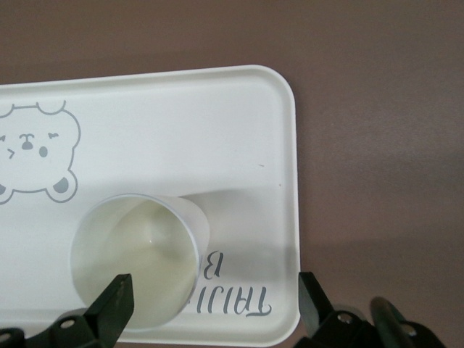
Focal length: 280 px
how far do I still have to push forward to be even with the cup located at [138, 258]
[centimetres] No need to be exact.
5 centimetres from the fingertips.
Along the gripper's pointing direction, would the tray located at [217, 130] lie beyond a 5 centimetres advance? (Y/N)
Y
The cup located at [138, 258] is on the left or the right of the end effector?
Easy: left.
